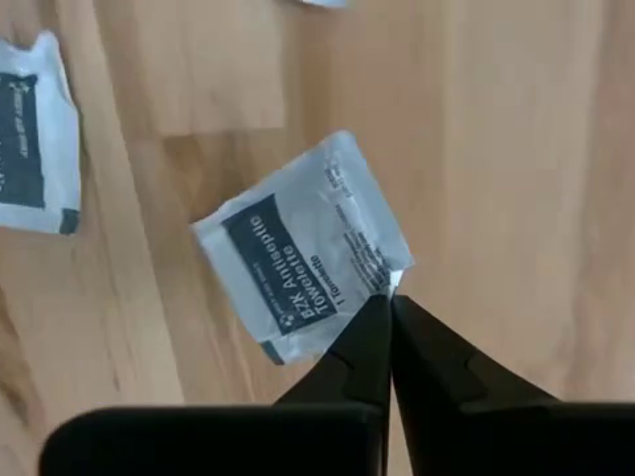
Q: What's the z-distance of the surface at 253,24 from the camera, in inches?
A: Maybe 4.3 inches.
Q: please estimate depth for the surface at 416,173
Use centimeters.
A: Around 12.4 centimeters.
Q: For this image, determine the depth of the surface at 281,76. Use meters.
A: The surface at 281,76 sits about 0.115 meters away.
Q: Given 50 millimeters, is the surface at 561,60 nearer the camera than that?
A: No.
